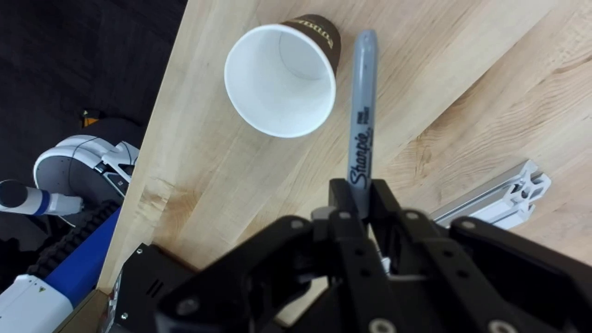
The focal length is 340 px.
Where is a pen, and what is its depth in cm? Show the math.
Pixel: (366, 40)
Edges: (350, 123), (374, 124)
Size in the image = sqrt((374 - 350)**2 + (124 - 123)**2) = 24 px
Actual size ~ 1.1 cm
Depth = focal length * actual size / size in the image = 340 * 1.1 / 24 = 15.6 cm
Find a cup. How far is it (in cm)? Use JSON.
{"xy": [282, 60], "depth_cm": 34.8}
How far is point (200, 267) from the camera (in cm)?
64.6
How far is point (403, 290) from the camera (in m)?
0.092
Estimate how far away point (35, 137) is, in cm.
209.4
